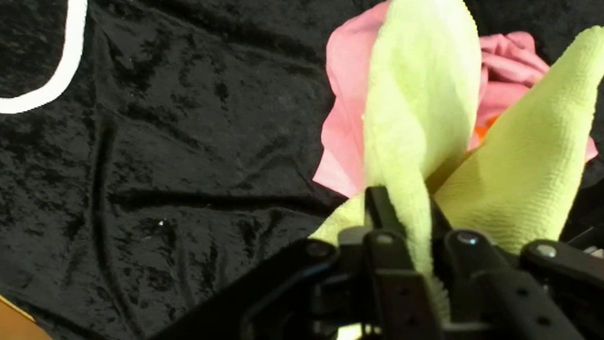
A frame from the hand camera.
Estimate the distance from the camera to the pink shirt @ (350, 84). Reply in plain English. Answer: The camera is separated from the pink shirt @ (350, 84) by 32.2 cm.
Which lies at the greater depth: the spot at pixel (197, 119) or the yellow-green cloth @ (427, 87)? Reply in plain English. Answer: Given the spot at pixel (197, 119) and the yellow-green cloth @ (427, 87), the farther one from the lens is the spot at pixel (197, 119).
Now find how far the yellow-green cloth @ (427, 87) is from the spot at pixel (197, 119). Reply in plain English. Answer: The distance of the spot at pixel (197, 119) from the yellow-green cloth @ (427, 87) is about 29.3 cm.
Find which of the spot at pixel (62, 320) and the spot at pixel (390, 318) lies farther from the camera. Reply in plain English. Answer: Comparing the spot at pixel (390, 318) and the spot at pixel (62, 320), the more distant object is the spot at pixel (62, 320).
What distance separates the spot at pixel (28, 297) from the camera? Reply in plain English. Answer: From the lens, the spot at pixel (28, 297) is about 57.1 cm away.
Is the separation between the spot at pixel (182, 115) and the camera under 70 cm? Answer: yes
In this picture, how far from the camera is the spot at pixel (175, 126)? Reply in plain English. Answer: The range from the camera to the spot at pixel (175, 126) is 43.4 cm.
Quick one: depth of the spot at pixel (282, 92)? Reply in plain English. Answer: The picture puts the spot at pixel (282, 92) at a depth of 39.9 cm.
